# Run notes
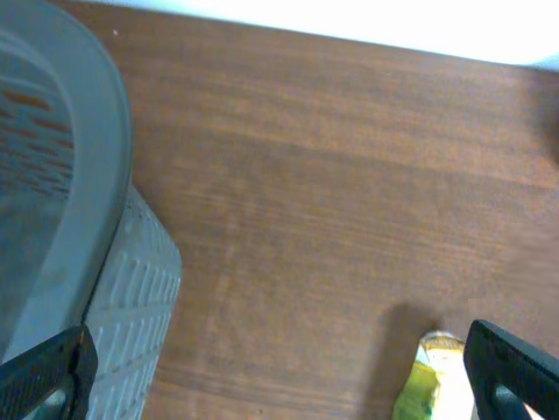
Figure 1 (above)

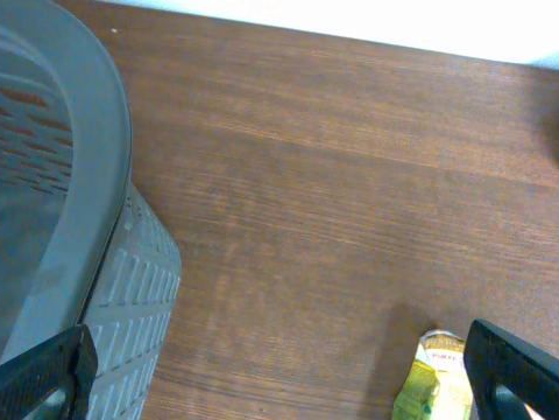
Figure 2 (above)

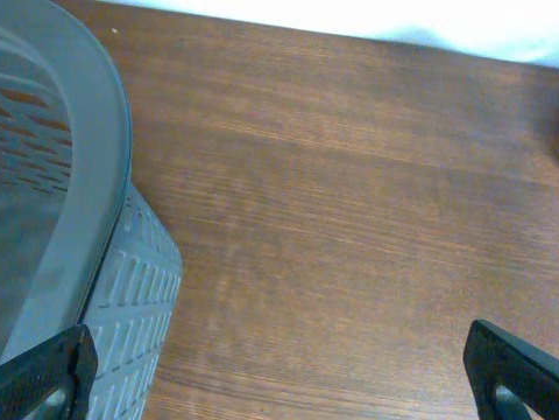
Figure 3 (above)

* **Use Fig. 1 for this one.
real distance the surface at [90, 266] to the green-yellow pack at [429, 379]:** 31.8 centimeters
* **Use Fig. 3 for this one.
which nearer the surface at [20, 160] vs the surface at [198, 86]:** the surface at [20, 160]
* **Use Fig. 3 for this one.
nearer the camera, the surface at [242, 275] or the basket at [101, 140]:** the basket at [101, 140]
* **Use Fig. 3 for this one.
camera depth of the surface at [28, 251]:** 37.8 centimeters
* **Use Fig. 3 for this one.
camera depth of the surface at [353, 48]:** 45.7 centimeters
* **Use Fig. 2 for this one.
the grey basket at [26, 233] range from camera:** 38.2 centimeters
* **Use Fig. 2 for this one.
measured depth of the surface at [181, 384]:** 36.5 centimeters
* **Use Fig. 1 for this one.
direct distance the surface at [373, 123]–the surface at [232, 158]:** 16.6 centimeters
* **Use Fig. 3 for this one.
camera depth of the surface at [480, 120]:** 42.9 centimeters
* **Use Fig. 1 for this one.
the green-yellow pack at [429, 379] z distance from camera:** 33.5 centimeters
